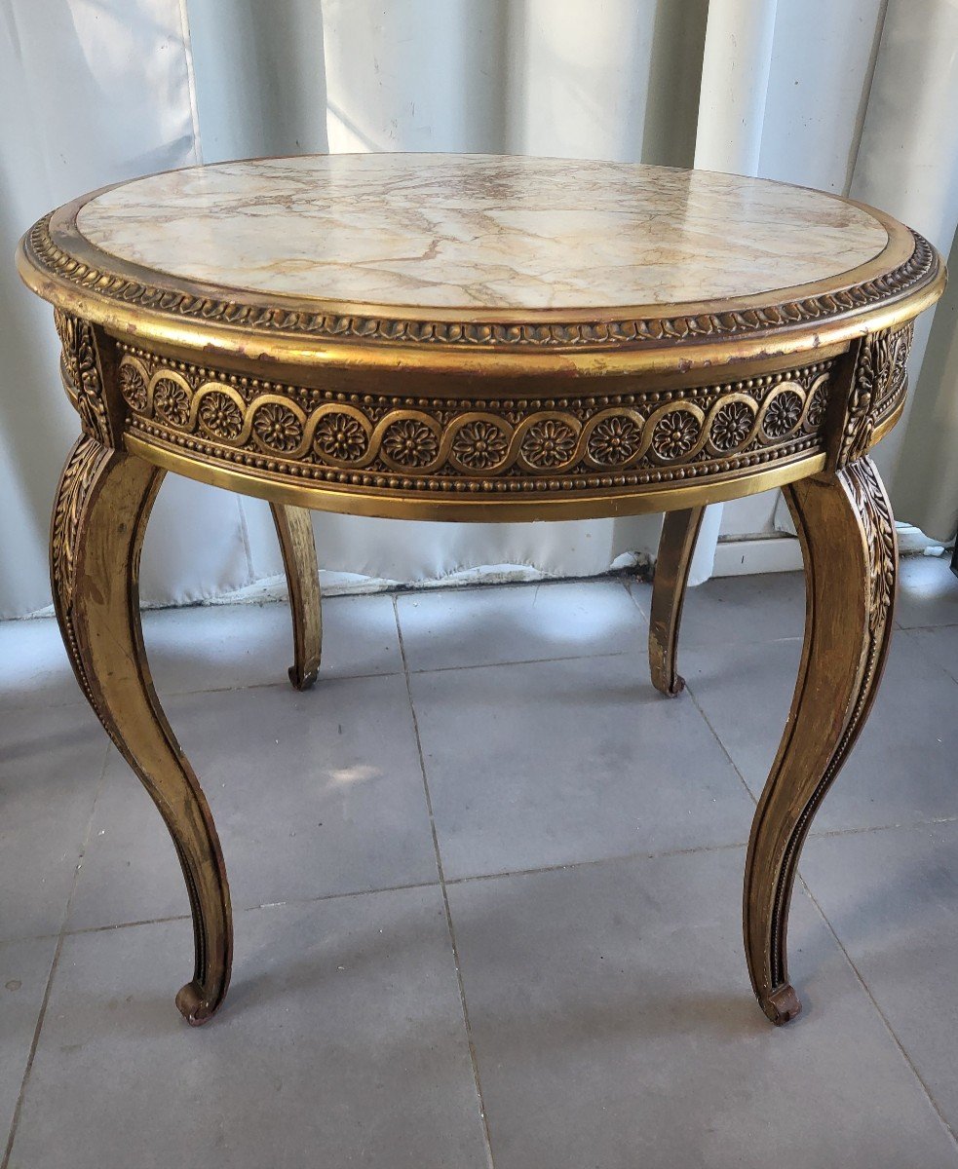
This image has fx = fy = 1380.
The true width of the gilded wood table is 68.9 centimeters.
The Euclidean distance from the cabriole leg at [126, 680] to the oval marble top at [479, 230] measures 48.8 centimeters.
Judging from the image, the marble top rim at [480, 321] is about 64.0 centimeters long.
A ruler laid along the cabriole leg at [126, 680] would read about 48.8 centimeters.
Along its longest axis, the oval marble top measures 67.8 centimeters.
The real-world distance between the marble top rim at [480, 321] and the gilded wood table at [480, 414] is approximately 6.4 centimeters.
